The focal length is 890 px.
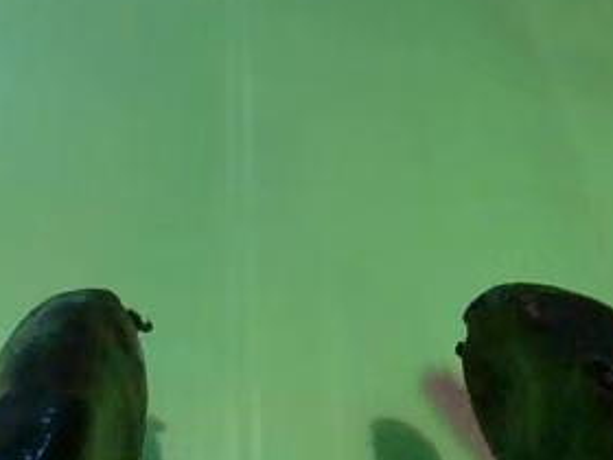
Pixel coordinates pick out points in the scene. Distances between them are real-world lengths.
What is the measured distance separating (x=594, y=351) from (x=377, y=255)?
13.3 cm

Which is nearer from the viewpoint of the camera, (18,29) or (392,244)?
(392,244)

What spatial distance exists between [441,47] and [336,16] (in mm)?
35

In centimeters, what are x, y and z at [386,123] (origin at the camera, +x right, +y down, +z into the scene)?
(2.2, -3.0, 25.2)

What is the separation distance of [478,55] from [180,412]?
164 millimetres

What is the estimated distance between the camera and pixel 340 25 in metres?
0.283

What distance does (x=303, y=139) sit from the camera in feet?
0.791

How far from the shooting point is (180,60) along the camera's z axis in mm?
256

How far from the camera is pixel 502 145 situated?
25.4 cm

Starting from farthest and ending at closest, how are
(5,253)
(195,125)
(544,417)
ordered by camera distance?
1. (195,125)
2. (5,253)
3. (544,417)

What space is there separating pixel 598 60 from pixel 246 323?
167 mm

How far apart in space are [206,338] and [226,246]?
0.028 m

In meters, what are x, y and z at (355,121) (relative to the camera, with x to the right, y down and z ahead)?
(0.014, -0.030, 0.250)

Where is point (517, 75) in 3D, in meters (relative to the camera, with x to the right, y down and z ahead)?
(0.065, -0.048, 0.280)

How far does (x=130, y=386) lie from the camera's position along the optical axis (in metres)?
0.094

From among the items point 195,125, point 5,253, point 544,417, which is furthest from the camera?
point 195,125

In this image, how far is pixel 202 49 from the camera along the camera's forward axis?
0.262 m

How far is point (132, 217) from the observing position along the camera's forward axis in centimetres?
21.0

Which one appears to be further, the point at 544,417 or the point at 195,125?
the point at 195,125

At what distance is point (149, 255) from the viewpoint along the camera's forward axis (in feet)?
0.665

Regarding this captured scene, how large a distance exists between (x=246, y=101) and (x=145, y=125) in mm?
31

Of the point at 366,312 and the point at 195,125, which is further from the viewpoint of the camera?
the point at 195,125

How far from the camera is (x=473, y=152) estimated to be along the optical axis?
0.250 m
